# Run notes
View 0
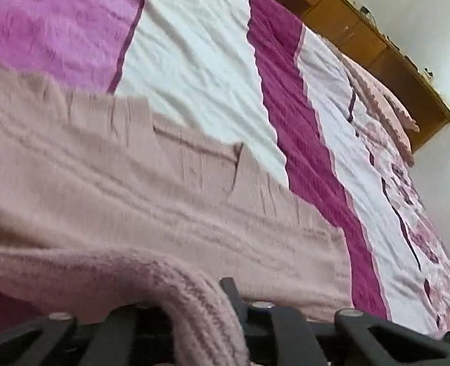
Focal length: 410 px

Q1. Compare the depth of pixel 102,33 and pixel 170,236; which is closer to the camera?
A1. pixel 170,236

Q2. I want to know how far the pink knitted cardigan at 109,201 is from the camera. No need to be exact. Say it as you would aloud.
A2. thirty-two centimetres

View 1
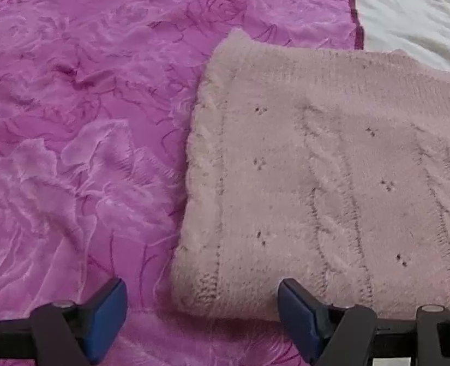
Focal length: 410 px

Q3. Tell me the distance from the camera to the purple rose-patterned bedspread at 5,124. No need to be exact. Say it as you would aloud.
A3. twenty-five centimetres

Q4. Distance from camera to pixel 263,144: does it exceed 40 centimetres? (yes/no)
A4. no

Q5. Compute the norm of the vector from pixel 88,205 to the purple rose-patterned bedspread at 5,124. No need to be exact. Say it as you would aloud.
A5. ten centimetres

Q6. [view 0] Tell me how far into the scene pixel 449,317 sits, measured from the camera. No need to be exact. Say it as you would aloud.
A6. seventy centimetres

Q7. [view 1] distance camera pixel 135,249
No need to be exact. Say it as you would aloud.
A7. nineteen centimetres

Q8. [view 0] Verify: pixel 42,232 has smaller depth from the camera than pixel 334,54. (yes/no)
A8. yes

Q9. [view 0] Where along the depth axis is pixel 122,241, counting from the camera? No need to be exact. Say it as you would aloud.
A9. thirty centimetres

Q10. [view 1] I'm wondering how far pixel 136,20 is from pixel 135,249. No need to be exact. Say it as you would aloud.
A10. twenty-three centimetres

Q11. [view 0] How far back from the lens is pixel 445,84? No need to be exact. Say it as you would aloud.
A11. two hundred forty-three centimetres

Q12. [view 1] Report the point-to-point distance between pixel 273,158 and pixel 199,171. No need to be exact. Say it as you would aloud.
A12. five centimetres

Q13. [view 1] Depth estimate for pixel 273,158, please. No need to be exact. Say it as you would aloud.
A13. twenty-four centimetres

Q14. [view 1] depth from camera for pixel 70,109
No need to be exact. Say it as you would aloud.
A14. twenty-six centimetres

